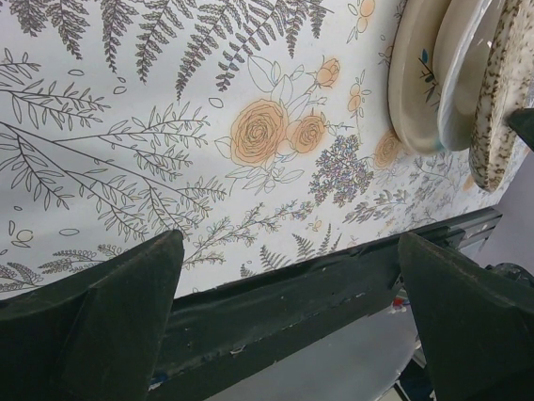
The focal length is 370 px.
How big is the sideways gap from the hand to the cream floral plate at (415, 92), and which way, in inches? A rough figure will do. Right 4 inches.
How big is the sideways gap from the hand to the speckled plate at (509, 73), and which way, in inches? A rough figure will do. Right 7 inches.
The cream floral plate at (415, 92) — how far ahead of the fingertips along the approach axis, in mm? About 157 millimeters.
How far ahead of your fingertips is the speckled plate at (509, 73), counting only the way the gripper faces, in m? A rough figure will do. About 0.18 meters.
